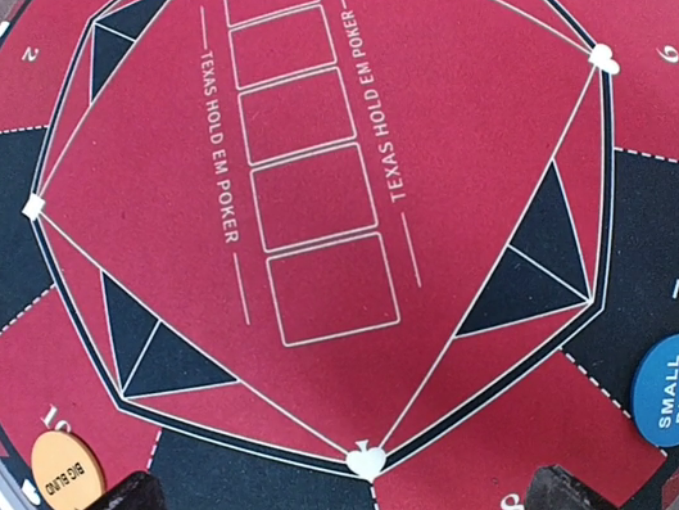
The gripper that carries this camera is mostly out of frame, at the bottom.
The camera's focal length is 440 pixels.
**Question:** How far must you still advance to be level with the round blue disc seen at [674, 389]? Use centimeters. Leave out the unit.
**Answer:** 4.6

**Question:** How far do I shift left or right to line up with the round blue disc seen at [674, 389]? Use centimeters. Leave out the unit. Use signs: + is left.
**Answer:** -13.8

